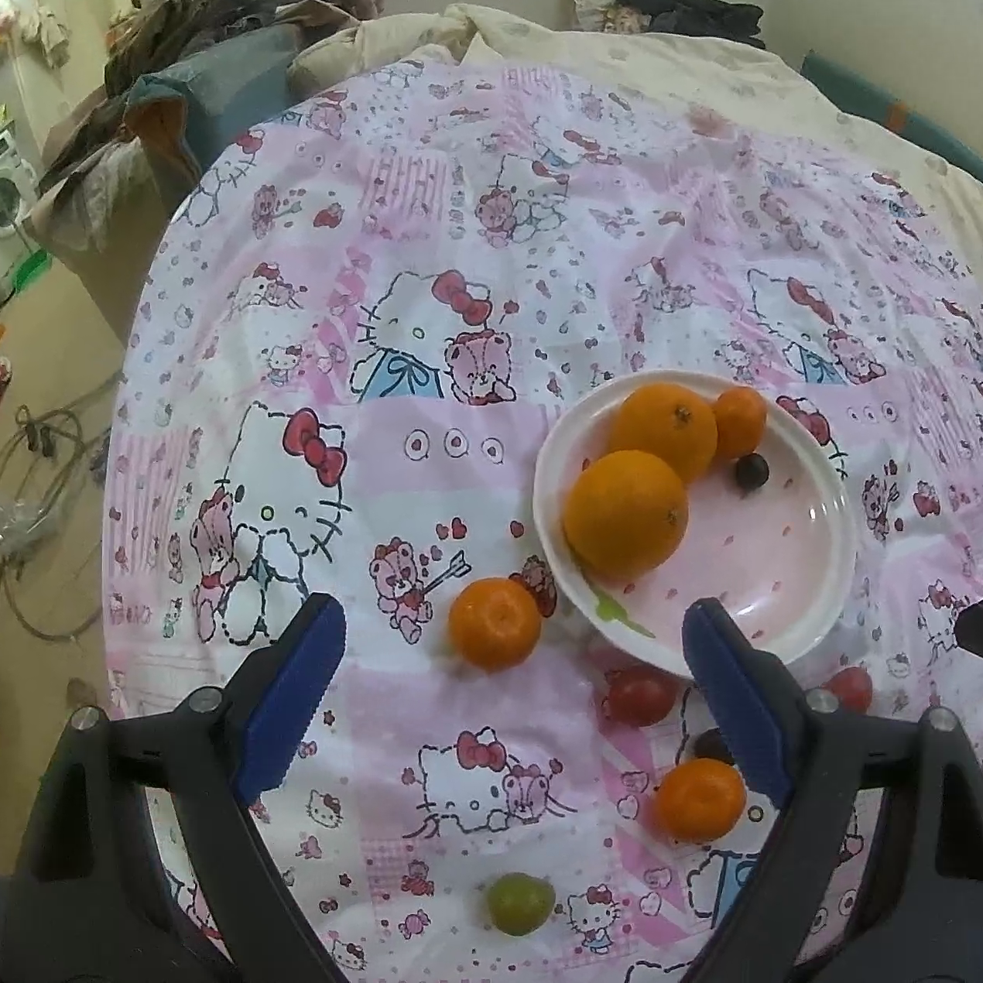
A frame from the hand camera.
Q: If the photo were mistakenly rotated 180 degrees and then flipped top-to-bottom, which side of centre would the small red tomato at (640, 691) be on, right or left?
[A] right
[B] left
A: [B]
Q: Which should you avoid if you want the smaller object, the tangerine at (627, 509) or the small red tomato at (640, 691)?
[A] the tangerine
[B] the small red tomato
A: [A]
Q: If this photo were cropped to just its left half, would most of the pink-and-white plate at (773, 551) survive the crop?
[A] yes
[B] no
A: [B]
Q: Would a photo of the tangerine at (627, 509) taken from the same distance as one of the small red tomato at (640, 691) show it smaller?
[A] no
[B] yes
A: [A]
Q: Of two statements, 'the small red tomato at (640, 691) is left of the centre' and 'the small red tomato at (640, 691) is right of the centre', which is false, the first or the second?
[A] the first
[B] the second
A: [A]
